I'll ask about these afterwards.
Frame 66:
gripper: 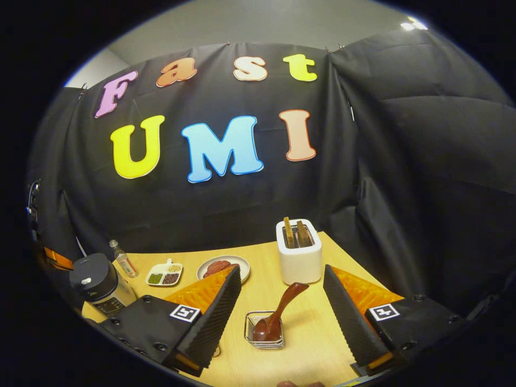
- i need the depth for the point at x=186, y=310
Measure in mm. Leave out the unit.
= 65
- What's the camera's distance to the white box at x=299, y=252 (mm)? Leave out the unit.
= 416
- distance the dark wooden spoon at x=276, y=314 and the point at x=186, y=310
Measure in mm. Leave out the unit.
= 285
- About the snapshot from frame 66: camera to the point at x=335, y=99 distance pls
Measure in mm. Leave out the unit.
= 853
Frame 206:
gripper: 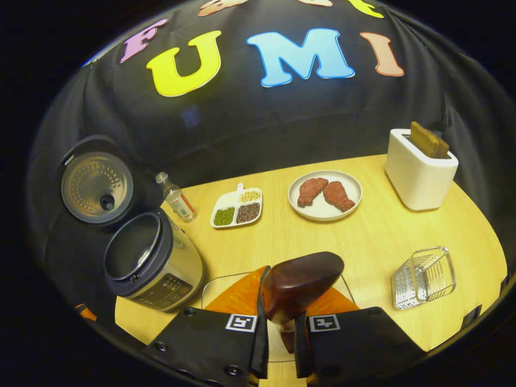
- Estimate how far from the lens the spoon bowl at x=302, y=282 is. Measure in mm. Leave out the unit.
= 61
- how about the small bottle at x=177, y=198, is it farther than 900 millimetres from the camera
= no
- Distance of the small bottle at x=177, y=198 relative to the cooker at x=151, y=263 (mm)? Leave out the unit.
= 297
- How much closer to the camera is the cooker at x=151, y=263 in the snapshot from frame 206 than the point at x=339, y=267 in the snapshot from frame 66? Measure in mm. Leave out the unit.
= 250
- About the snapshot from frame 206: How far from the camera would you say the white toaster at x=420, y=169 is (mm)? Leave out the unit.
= 232
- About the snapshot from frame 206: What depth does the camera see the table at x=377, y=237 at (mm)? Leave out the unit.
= 302
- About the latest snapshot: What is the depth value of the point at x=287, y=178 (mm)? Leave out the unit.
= 598
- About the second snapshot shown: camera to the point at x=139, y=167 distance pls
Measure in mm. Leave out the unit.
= 697
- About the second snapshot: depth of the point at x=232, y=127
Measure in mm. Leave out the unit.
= 602
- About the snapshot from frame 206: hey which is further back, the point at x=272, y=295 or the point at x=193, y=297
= point at x=193, y=297
